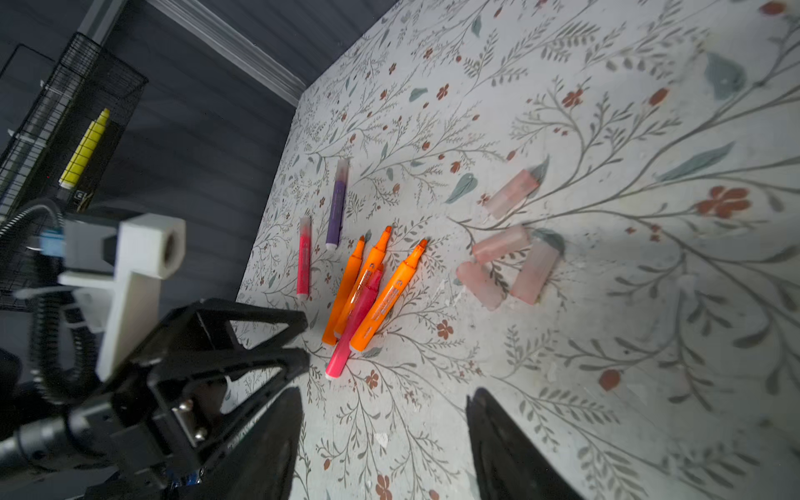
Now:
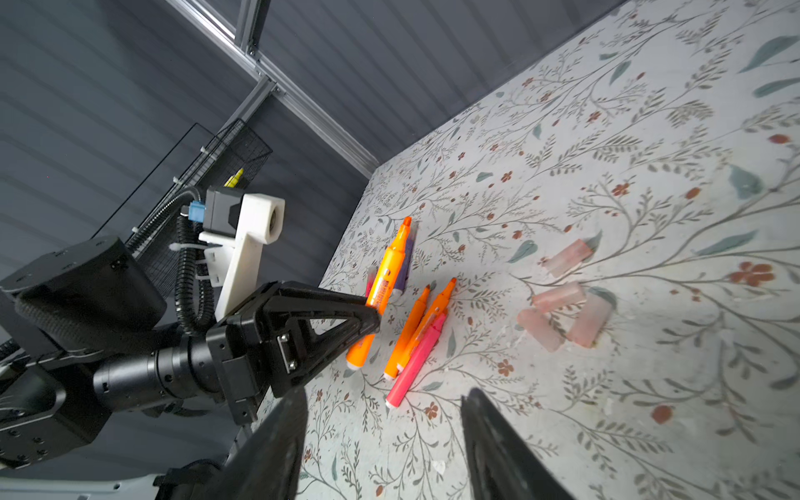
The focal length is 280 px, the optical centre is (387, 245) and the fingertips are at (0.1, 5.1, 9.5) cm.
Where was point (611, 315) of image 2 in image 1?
[559, 263]
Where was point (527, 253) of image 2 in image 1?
[466, 189]
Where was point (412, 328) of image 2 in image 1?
[347, 289]
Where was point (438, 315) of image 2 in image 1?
[374, 272]
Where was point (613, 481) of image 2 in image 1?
[555, 455]
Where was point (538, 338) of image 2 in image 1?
[478, 294]
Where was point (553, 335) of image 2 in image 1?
[494, 290]
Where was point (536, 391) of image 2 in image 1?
[477, 356]
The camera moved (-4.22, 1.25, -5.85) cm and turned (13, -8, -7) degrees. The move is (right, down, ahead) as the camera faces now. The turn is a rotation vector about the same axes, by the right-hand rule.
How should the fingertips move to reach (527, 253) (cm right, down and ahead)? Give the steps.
Match in image 1: (466, 189)
Lens distortion: small
Without the rotation = (466, 189) rotated by (-13, 8, 7) degrees = (511, 265)
Parallax in x = 511 - 527 = -16 px
Pixels from centre = 511 - 387 = 124 px
Depth = (focal length × move right - pixels from centre × move ahead) / parallax = (280 × (-4.22) - 124 × (-5.85)) / (-16) = (-1181.6 - (-725.4)) / (-16) = -456.2 / (-16) = 28.5 cm
Right of the camera = (x - centre x) × depth / focal length = (527 - 387) × 28.5 / 280 = 14.2 cm
Down from the camera = (y - centre y) × depth / focal length = (253 - 245) × 28.5 / 280 = 0.8 cm
From the fingertips = (right, down, depth) - fingertips = (14.2, 0.8, 28.5) - (0.1, 5.1, 9.5) = (14.1, -4.3, 19.0) cm
Is that point where the fingertips would close? no
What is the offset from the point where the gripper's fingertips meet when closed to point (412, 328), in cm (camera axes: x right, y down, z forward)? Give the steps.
Match in image 1: (347, 289)
Lens distortion: small
Without the rotation = (347, 289) rotated by (-13, 8, 7) degrees = (376, 354)
Parallax in x = 376 - 412 = -36 px
Pixels from centre = 376 - 387 = -11 px
Depth = (focal length × move right - pixels from centre × move ahead) / parallax = (280 × (-4.22) - (-11) × (-5.85)) / (-36) = (-1181.6 - 64.35) / (-36) = -1245.95 / (-36) = 34.6 cm
Right of the camera ≈ 3.0 cm
Down from the camera ≈ 9.6 cm
From the fingertips = (right, down, depth) - fingertips = (3.0, 9.6, 34.6) - (0.1, 5.1, 9.5) = (2.9, 4.5, 25.1) cm
Is that point where the fingertips would close? no
